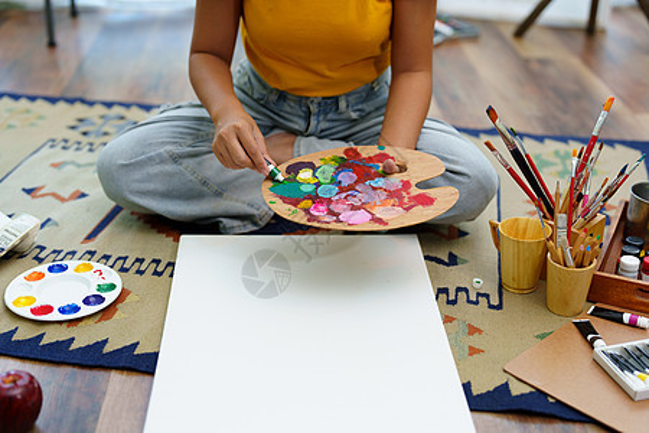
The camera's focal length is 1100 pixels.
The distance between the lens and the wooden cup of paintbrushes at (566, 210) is 170 cm.
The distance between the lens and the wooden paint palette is 172 cm.
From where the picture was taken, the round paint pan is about 171 cm away.
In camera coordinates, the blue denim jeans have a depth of 190 cm.
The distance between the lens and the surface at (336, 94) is 194 cm.
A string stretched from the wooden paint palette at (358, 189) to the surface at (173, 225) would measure 39 cm.
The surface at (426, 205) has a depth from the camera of 167 cm.
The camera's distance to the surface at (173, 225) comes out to 193 cm.
